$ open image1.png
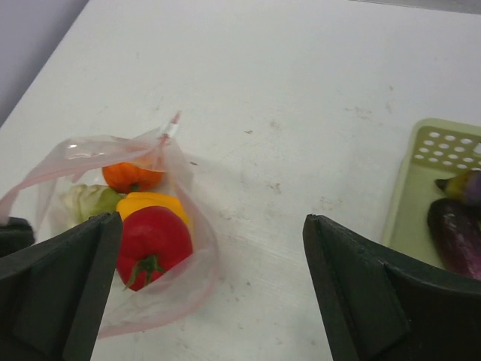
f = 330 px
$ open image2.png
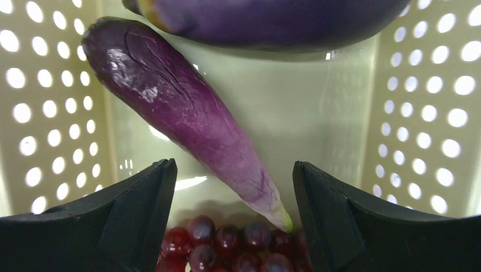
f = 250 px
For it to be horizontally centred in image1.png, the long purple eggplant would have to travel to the left.
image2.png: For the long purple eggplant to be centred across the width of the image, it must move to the right.
